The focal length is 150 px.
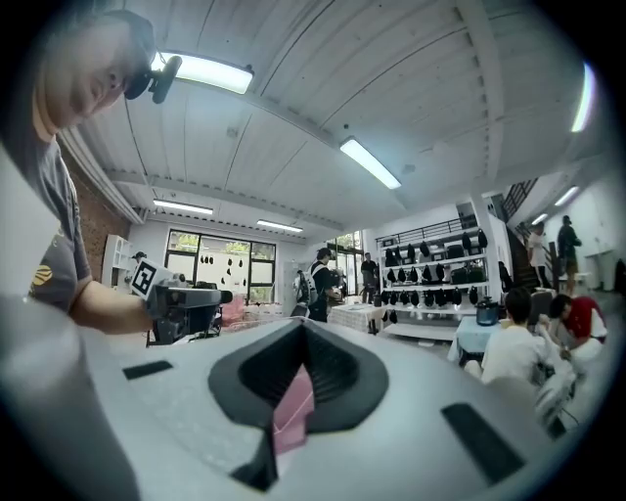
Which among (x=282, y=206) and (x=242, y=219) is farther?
(x=242, y=219)

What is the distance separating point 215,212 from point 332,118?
3.44 meters

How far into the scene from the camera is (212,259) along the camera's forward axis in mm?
4139

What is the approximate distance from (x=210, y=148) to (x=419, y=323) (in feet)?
15.70

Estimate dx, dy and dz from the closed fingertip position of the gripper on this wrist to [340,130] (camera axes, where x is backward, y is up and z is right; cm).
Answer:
(-131.5, 145.0, 42.2)

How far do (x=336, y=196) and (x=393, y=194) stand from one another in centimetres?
111.3

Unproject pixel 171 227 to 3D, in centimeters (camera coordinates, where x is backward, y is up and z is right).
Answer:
(-344.3, 68.2, -389.3)

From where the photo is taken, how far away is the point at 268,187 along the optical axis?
257.6 cm

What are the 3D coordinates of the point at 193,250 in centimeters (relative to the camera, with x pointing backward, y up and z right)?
(-381.0, -0.5, -332.7)

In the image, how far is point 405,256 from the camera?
254.5cm

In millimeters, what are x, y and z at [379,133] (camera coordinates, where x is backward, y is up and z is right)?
(-1397, 1407, 886)

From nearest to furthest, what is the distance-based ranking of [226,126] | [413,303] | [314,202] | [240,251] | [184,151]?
1. [226,126]
2. [184,151]
3. [413,303]
4. [314,202]
5. [240,251]

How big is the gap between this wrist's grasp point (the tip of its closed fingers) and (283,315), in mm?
4777

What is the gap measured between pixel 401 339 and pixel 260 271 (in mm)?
4429

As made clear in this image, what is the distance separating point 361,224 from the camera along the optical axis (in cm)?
411.5

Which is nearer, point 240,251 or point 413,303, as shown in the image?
point 413,303

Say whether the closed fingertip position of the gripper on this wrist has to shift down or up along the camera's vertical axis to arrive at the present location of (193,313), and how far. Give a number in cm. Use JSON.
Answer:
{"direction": "down", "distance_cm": 7.0}

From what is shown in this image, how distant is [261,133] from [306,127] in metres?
0.59

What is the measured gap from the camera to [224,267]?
4314mm

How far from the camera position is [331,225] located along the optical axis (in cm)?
417.0

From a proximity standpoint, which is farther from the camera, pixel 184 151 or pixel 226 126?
pixel 184 151

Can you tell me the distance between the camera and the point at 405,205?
2921 mm

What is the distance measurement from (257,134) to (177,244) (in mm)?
3960

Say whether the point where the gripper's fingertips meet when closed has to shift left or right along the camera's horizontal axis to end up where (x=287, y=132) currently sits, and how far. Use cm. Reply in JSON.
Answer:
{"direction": "left", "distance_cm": 20.4}

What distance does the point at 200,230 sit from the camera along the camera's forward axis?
3966 mm

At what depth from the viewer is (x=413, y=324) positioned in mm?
2546

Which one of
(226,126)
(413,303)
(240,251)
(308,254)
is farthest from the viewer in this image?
(308,254)
